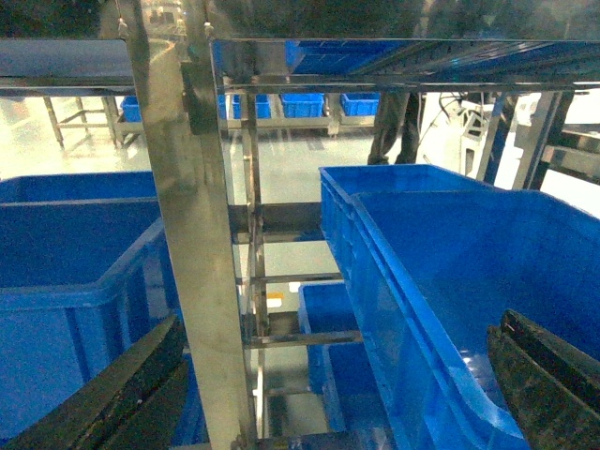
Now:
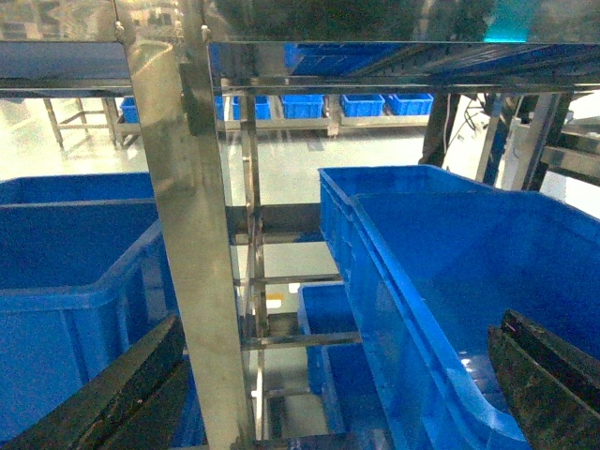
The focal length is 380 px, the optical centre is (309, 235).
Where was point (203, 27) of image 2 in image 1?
[206, 24]
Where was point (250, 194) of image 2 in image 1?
[251, 193]
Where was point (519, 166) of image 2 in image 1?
[520, 165]
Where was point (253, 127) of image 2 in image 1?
[254, 126]
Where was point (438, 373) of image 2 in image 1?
[440, 372]
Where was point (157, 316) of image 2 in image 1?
[158, 315]
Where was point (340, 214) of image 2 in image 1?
[341, 213]
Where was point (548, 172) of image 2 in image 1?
[549, 171]
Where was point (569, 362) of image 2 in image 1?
on the gripper
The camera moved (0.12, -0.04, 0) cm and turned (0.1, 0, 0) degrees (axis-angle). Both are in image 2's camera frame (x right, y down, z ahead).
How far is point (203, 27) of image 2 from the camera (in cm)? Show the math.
Match in image 1: (206, 24)
Lens distortion: small
With the camera's turn undone = (206, 24) rotated by (-0.1, 0, 0) degrees = (206, 25)
Disparity in x = 206 - 203 = 3 px, too small to triangulate
Estimated depth ≈ 16.9 cm
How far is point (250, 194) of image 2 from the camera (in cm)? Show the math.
Match in image 1: (251, 193)
Lens distortion: small
With the camera's turn undone = (251, 193) rotated by (-0.1, 0, 0) degrees = (251, 194)
Disparity in x = 251 - 250 = 1 px, too small to triangulate
Estimated depth ≈ 99.3 cm
